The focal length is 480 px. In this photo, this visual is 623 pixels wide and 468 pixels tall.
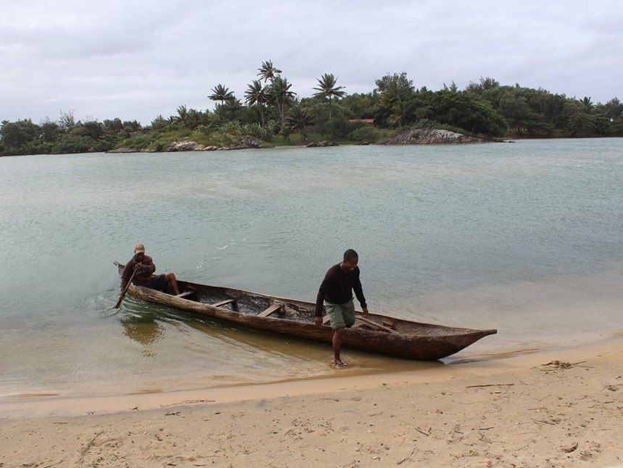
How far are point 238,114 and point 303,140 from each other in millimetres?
13234

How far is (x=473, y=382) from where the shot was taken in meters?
5.59

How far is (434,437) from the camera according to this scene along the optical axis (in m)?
4.11

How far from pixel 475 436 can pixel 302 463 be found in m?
1.46

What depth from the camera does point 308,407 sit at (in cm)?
509

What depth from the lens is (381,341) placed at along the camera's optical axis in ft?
21.7

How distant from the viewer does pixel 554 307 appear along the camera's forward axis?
347 inches

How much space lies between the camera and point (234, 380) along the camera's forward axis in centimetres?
641

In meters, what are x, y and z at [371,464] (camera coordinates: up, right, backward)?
(-1.76, 0.46, -3.71)

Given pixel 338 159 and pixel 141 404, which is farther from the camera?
pixel 338 159

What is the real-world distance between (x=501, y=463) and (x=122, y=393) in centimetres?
463

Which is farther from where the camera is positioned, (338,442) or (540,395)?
(540,395)

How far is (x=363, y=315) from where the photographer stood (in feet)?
23.7

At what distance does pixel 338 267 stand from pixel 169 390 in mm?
2699

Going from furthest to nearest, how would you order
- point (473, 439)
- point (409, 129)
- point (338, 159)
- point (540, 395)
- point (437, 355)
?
1. point (409, 129)
2. point (338, 159)
3. point (437, 355)
4. point (540, 395)
5. point (473, 439)

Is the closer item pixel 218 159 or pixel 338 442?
pixel 338 442

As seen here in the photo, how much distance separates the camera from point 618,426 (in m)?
4.08

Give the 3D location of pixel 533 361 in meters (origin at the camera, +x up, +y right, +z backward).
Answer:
(-1.63, 2.85, -6.28)

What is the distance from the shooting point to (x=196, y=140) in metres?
69.6

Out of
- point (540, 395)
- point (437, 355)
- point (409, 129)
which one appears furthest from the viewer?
point (409, 129)

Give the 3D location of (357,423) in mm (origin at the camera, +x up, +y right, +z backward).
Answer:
(-1768, 430, -4553)

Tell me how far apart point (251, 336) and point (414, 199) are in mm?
15928

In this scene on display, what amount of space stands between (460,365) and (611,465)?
295cm
